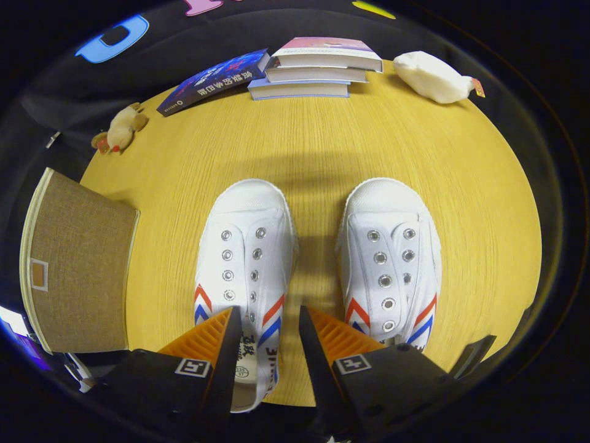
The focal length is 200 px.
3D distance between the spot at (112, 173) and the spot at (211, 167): 319 mm
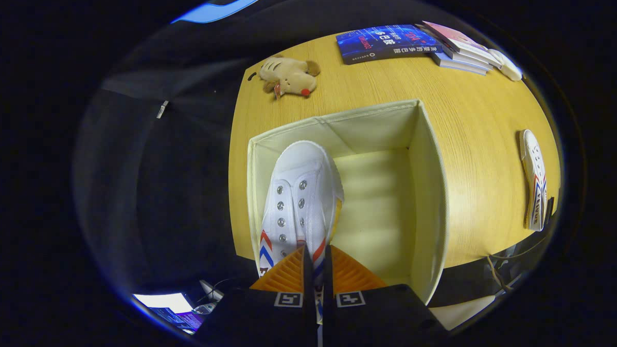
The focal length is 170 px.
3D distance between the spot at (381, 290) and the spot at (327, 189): 97 mm
